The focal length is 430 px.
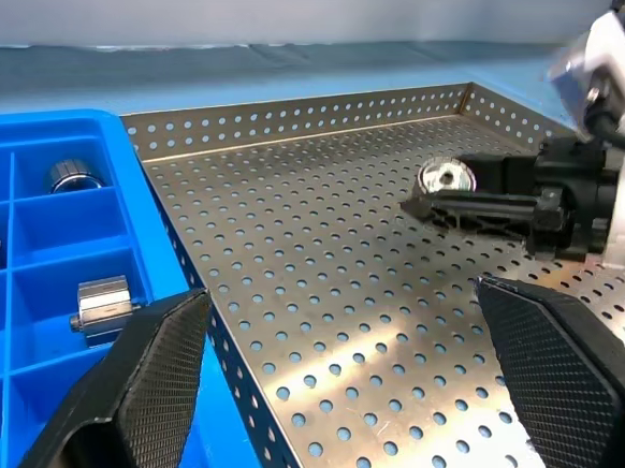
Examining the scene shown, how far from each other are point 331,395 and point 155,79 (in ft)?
1.337

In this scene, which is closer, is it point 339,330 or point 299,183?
point 339,330

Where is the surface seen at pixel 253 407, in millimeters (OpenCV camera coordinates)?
(-23, 67, 163)

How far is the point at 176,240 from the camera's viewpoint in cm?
27.9

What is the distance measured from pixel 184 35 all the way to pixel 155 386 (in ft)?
1.926

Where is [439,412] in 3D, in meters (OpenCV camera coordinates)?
(0.061, 0.086, 0.201)

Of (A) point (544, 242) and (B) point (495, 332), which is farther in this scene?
(A) point (544, 242)

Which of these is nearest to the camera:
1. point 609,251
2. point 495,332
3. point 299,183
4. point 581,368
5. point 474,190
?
point 581,368

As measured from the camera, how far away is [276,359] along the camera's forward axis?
0.690ft

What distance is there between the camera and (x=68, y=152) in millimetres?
261

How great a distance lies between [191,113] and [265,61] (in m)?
0.259

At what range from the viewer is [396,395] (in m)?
0.204

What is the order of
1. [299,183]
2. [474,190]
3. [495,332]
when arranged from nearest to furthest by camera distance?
[495,332], [474,190], [299,183]

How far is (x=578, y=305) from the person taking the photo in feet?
0.262

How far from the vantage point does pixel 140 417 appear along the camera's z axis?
0.065 meters

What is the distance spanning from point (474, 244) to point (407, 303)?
0.086 metres

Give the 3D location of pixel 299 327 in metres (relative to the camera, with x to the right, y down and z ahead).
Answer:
(-0.007, 0.051, 0.228)

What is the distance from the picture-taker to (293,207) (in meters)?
0.314

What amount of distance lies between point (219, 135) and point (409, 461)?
28.5 centimetres

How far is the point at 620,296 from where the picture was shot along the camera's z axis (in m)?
0.285

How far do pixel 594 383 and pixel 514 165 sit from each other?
0.215 m

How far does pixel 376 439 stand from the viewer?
0.613 ft

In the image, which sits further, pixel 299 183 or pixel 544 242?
pixel 299 183
